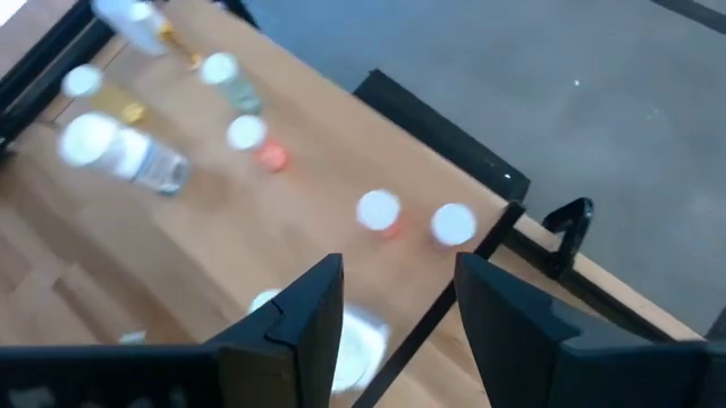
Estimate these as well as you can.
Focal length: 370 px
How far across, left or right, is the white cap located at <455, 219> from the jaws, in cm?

right: 4.4 centimetres

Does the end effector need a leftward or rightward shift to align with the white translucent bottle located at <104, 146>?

left

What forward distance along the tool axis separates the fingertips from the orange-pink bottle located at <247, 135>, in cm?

17.4 centimetres

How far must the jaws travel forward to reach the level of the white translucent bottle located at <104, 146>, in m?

0.157 metres

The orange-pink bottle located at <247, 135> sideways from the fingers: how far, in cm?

left: 10.1 centimetres

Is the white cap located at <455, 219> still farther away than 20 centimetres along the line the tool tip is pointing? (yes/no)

no

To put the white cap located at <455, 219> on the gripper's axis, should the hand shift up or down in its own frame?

down

